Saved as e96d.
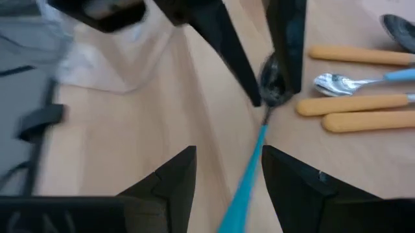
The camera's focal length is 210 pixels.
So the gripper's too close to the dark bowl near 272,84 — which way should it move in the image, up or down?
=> down
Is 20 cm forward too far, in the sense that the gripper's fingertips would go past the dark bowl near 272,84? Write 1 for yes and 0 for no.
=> 1
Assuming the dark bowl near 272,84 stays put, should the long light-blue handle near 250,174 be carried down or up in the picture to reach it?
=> up
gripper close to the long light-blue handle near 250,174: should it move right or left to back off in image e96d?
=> left
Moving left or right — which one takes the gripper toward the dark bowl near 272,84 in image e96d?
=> right
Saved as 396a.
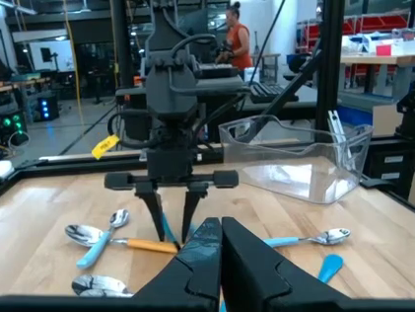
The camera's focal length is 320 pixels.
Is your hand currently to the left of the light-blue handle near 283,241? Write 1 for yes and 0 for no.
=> 1
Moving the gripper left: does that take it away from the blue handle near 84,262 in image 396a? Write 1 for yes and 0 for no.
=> 0
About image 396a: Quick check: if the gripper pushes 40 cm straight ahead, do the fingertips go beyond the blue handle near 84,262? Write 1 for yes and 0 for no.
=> 1
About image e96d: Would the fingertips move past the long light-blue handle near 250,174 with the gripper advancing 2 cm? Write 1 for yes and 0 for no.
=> 0
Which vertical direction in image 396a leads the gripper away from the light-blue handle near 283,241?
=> up
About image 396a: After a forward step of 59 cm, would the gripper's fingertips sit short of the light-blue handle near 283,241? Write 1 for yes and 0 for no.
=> 0
